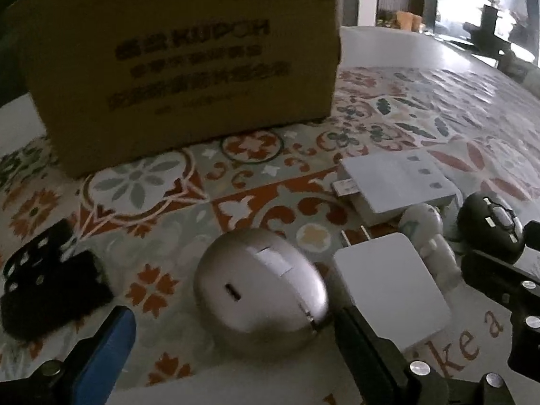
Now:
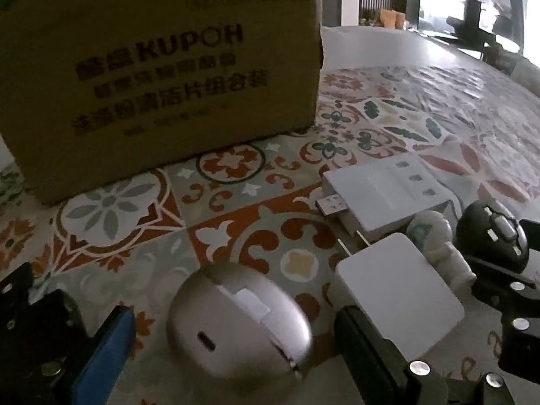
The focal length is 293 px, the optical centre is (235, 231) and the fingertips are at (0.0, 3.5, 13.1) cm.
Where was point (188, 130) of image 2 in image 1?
[212, 114]
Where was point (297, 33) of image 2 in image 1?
[319, 31]
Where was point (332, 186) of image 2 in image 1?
[346, 171]
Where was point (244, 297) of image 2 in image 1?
[268, 255]
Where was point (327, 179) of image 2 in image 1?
[342, 165]
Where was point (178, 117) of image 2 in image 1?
[204, 101]
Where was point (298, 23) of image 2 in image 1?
[320, 21]
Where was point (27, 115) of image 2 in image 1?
[65, 89]
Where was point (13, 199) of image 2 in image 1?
[37, 172]
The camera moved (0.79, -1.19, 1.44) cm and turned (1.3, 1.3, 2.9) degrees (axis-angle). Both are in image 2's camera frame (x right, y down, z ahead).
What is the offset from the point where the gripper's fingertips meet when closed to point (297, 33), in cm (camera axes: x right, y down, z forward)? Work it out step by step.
Match in image 1: (319, 31)
Lens distortion: too large to triangulate
Estimated depth: about 15.8 cm
Right of the camera: about 4.1 cm
Down from the camera: about -13.0 cm
Offset = (right, down, depth) - fingertips = (4.1, -13.0, 15.8) - (0.0, 3.5, 13.1) = (4.1, -16.5, 2.7) cm
Between the fingers? no
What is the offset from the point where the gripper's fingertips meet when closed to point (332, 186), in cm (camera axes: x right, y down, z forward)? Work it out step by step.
Match in image 1: (346, 171)
Lens distortion: too large to triangulate
Estimated depth: about 15.6 cm
Right of the camera: about 5.4 cm
Down from the camera: about -2.5 cm
Offset = (right, down, depth) - fingertips = (5.4, -2.5, 15.6) - (0.0, 3.5, 13.1) = (5.4, -6.0, 2.5) cm
Between the fingers? no
